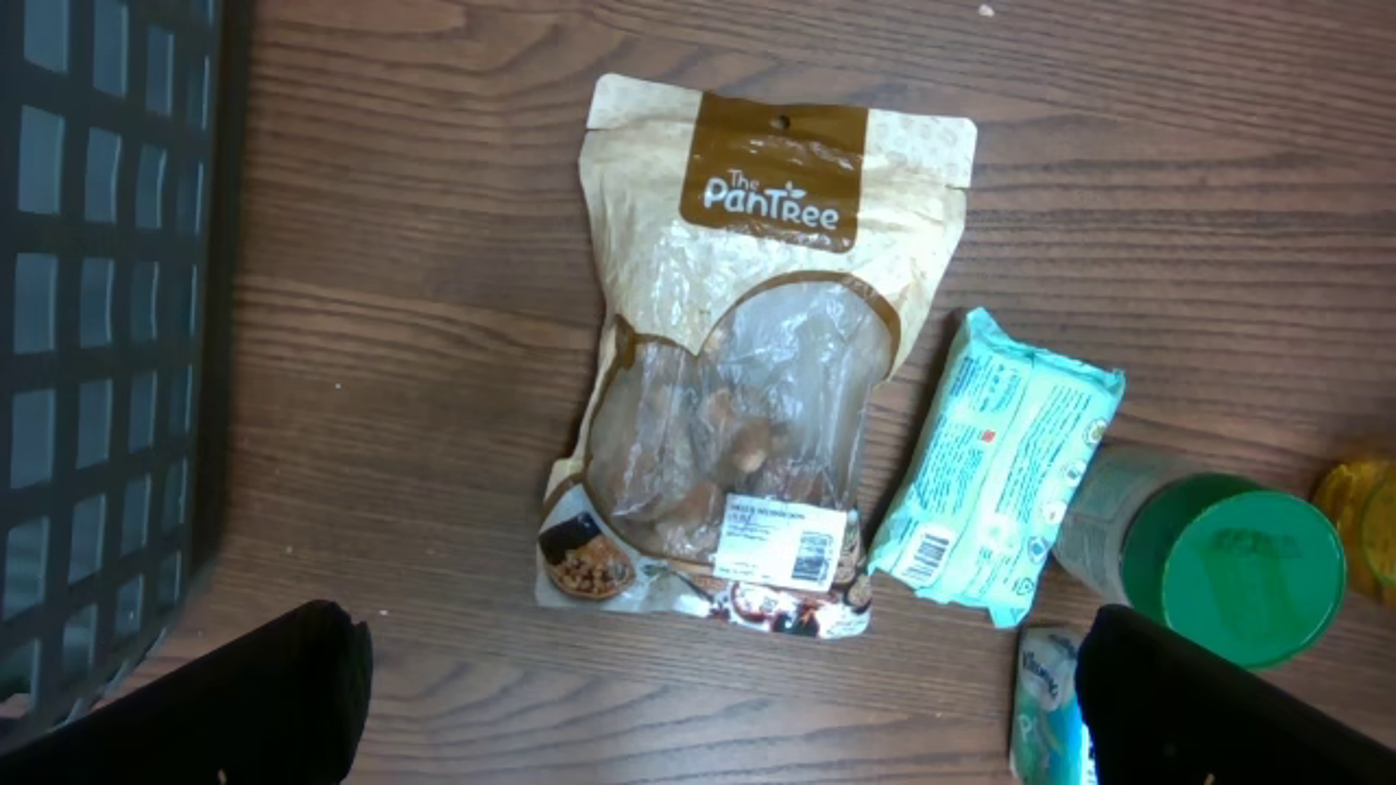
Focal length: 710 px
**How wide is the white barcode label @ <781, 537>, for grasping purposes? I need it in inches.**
1.9in

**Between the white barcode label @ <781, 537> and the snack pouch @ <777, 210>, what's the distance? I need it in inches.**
5.1in

